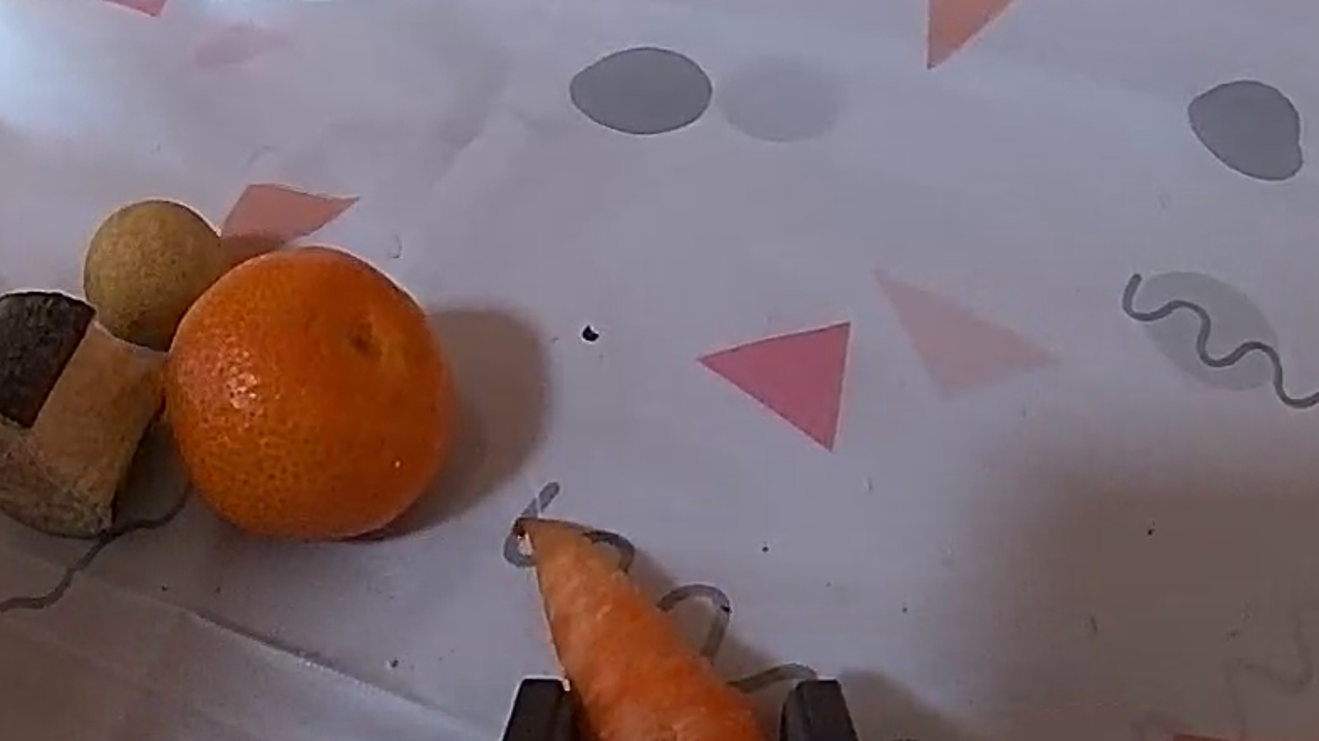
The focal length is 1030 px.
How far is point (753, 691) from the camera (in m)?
0.127
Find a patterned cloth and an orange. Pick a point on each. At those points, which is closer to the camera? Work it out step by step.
Patterned cloth: at (1318, 435), depth ≈ 15.5 cm
Orange: at (312, 404), depth ≈ 12.2 cm
Depths: 12.2 < 15.5
Closer: orange
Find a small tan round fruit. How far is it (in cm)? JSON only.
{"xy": [155, 253], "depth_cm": 15.1}
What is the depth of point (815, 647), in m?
0.131
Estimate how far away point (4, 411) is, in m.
0.118
